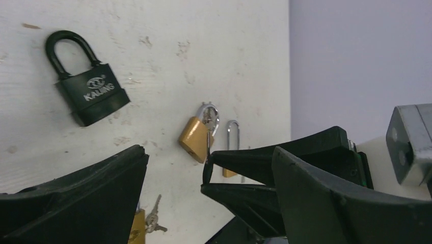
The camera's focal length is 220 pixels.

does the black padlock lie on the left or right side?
left
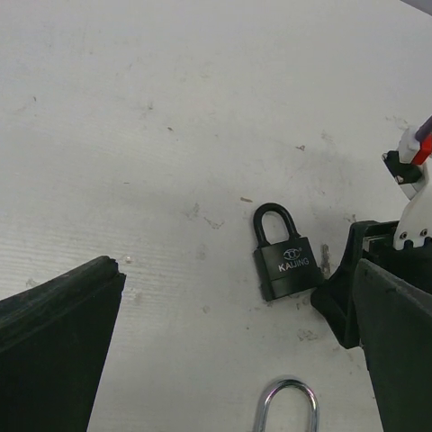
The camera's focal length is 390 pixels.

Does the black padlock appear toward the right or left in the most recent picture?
right
